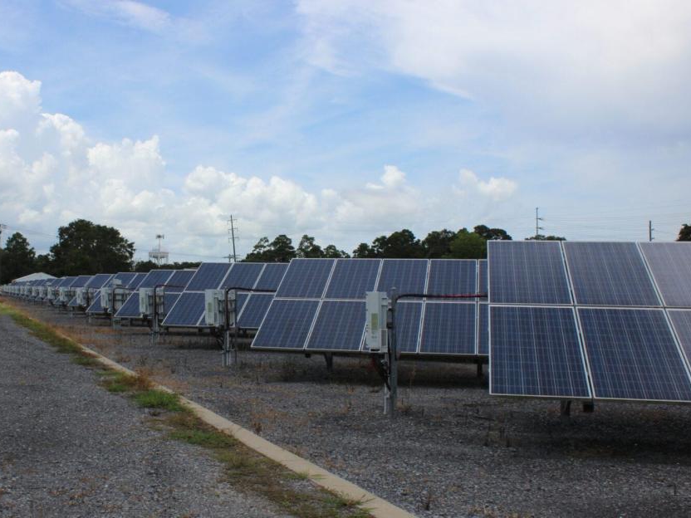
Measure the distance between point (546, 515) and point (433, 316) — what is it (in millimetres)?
9079

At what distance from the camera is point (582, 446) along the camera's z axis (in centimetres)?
881

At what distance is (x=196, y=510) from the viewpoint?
6.03 metres

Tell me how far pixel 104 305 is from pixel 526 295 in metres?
29.4

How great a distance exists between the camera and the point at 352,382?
15023 millimetres

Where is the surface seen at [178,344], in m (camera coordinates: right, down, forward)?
(-6.12, 3.14, 25.01)

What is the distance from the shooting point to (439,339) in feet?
47.0

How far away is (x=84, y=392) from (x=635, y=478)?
9759mm

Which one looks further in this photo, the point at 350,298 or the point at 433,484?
the point at 350,298

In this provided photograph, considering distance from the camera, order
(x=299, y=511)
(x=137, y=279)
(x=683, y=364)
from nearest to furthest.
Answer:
1. (x=299, y=511)
2. (x=683, y=364)
3. (x=137, y=279)

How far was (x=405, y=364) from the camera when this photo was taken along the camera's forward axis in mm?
18747

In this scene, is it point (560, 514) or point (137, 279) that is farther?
point (137, 279)

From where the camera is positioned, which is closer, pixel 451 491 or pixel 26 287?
pixel 451 491

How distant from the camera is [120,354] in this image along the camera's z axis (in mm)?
21023

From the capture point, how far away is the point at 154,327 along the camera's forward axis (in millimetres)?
25420

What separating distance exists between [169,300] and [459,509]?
23803 mm

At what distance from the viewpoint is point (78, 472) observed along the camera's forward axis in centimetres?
723

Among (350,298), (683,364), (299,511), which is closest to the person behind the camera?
(299,511)

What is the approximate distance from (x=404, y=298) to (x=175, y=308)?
11.5m

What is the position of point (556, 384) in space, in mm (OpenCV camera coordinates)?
(2557, 1523, 8115)

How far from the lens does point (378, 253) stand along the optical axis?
78621mm

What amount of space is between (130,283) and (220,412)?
3405 centimetres

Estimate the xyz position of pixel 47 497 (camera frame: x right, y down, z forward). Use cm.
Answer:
(-278, 223, 637)
